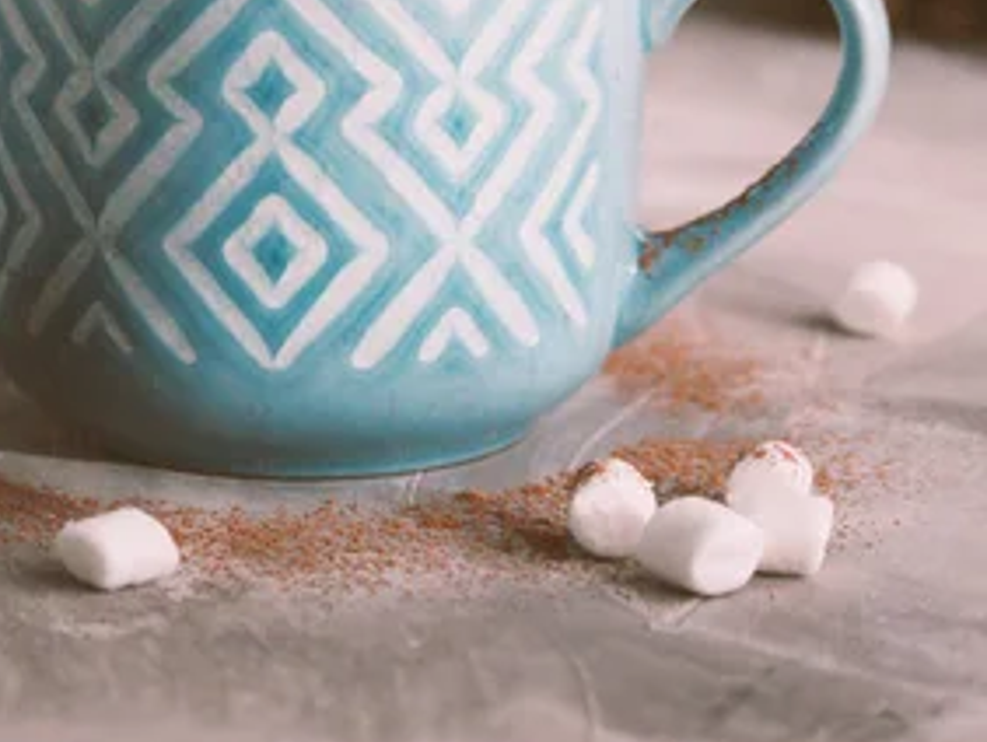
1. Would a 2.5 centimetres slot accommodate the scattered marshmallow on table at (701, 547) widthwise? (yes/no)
Yes
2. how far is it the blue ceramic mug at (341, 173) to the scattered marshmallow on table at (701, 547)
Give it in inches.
About 2.9 inches apart.
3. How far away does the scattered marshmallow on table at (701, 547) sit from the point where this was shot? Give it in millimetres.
The scattered marshmallow on table at (701, 547) sits about 648 millimetres away.
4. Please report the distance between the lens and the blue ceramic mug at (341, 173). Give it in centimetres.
It's 66.0 centimetres away.
